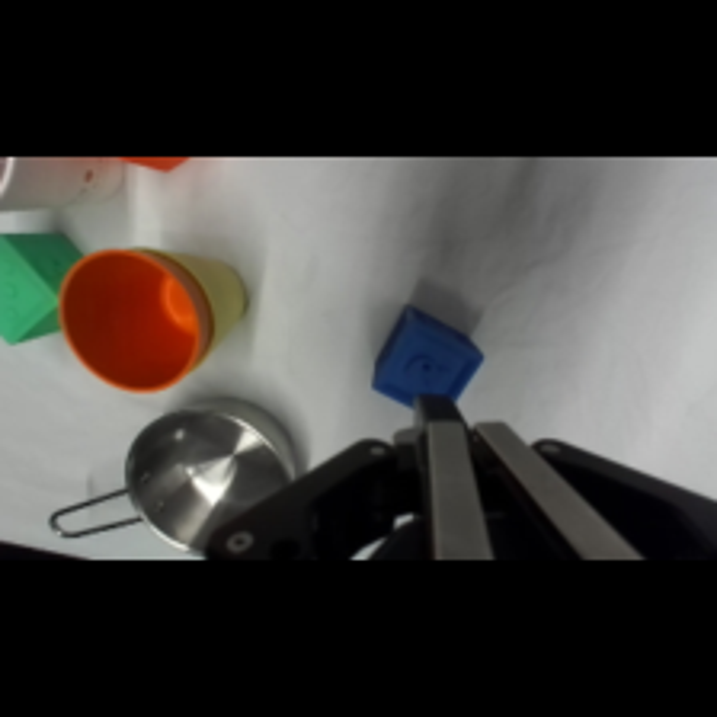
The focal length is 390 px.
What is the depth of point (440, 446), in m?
0.105
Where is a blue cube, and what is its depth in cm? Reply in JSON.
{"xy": [420, 356], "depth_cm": 25.3}
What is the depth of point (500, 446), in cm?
10.4
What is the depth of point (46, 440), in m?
0.359
